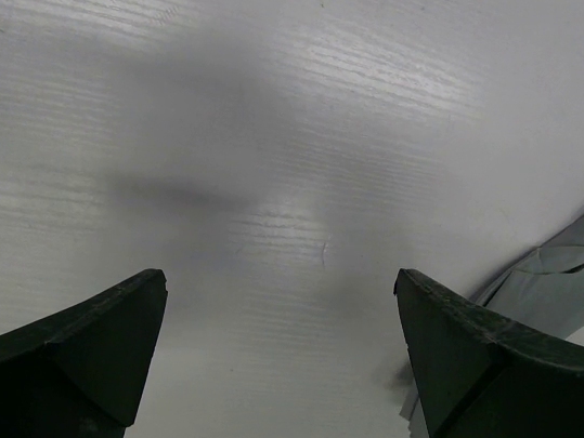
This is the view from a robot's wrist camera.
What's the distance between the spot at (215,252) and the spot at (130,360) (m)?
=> distance from the spot at (215,252) to the spot at (130,360) is roughly 0.085 m
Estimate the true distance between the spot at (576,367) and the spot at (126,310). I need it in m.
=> The segment joining the spot at (576,367) and the spot at (126,310) has a length of 0.103 m.
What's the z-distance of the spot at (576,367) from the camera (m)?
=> Seen from the camera, the spot at (576,367) lies at a depth of 0.060 m.
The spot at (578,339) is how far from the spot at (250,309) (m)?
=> The 3D distance between the spot at (250,309) and the spot at (578,339) comes to 0.234 m.
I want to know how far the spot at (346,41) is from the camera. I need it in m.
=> Seen from the camera, the spot at (346,41) lies at a depth of 0.181 m.
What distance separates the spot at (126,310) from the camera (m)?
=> The camera sees the spot at (126,310) at a depth of 0.115 m.
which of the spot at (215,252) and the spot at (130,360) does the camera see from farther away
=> Seen from the camera, of the spot at (215,252) and the spot at (130,360) the further one is the spot at (215,252).
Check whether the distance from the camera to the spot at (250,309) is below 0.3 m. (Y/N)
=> Y
